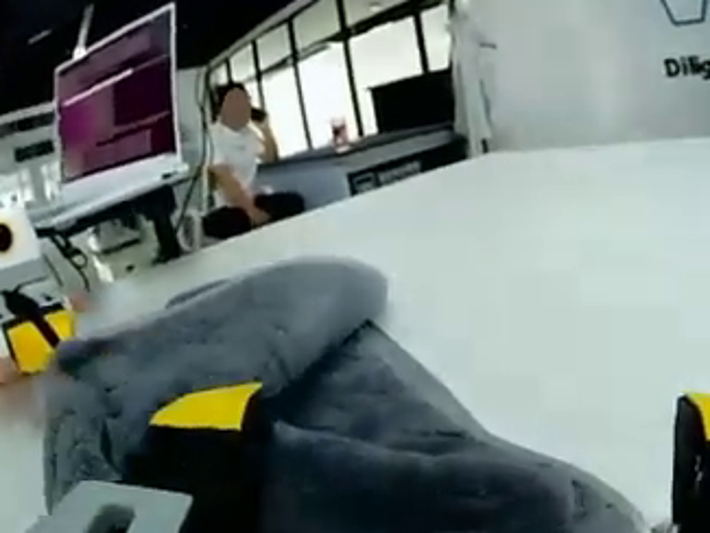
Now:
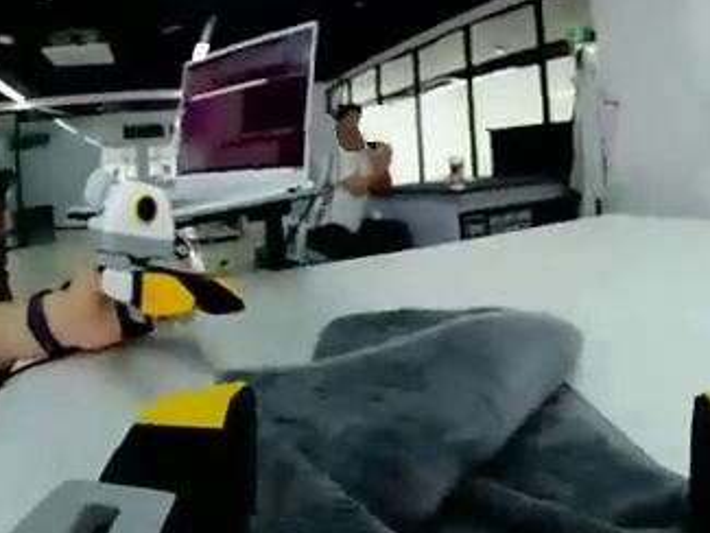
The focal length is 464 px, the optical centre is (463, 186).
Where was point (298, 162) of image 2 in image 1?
[170, 148]
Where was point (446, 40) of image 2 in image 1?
[319, 5]
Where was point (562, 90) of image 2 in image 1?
[438, 39]
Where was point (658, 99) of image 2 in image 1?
[535, 36]
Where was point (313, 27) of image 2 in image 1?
[171, 8]
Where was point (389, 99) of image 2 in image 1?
[268, 72]
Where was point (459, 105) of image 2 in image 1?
[338, 68]
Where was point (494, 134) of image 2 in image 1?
[375, 91]
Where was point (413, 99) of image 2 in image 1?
[292, 68]
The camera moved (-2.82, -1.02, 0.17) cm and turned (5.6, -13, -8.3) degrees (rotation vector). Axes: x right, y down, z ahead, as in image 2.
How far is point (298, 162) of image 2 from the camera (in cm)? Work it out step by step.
In image 1: (170, 148)
Lens distortion: too large to triangulate
Depth ~ 64.9 cm
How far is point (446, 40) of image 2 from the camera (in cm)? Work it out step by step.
In image 1: (319, 5)
Lens distortion: too large to triangulate
Depth ~ 512.6 cm
